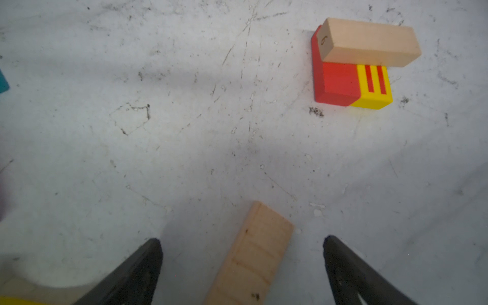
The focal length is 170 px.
Hey, is the red-and-yellow striped block at column 340, row 84 at most 19 cm away from the gripper's fingertips if you measure in a straight line?
Yes

From the camera's view, is my hand to the right of the tan bar?
No

robot gripper, avoid the tan bar: which vertical image direction?
Down

